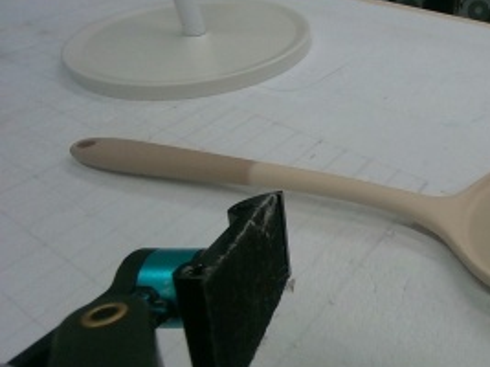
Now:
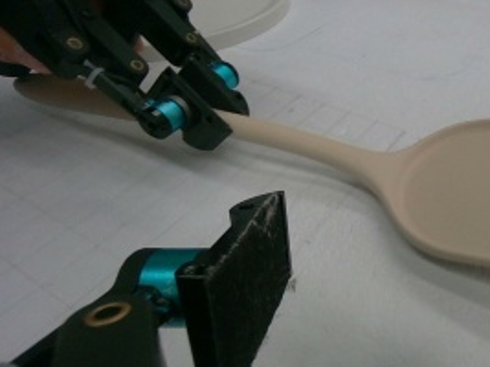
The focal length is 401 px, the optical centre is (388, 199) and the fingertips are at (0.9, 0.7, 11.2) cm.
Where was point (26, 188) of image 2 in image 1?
[50, 234]
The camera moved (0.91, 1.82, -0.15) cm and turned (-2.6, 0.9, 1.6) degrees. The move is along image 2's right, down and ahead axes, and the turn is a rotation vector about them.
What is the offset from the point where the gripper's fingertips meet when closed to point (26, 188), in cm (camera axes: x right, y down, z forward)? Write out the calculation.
Same point in image 1: (50, 234)
Lens distortion: small
With the camera's turn undone = (50, 234) rotated by (2.6, -0.9, -1.6) degrees = (41, 226)
Parallax in y = 226 − 188 = 38 px
Pixels from centre = 226 − 199 = 27 px
Depth = (focal length × move down − pixels from centre × move ahead) ÷ parallax = (401 × 1.82 − 27 × (-0.15)) ÷ 38 = (729.82 − (-4.05)) ÷ 38 = 733.87 ÷ 38 = 19.3 cm
Right of the camera ≈ -17.6 cm
Down from the camera ≈ -0.5 cm
From the fingertips = (right, down, depth) − fingertips = (-17.6, -0.5, 19.3) − (0.9, 0.7, 11.2) = (-18.5, -1.2, 8.1) cm
Is that point where the fingertips would close? no
